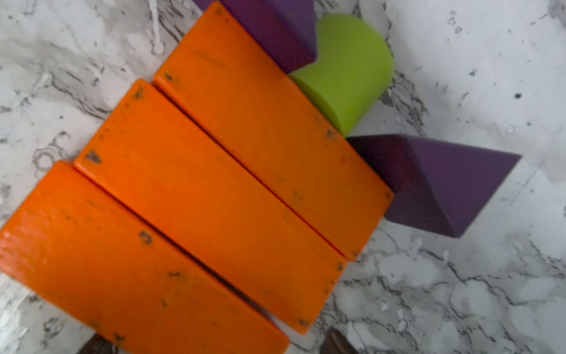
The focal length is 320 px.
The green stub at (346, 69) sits eleven centimetres from the camera.
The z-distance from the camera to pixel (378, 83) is twelve centimetres.
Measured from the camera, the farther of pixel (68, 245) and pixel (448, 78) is pixel (448, 78).
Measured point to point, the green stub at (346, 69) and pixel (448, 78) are seven centimetres apart.
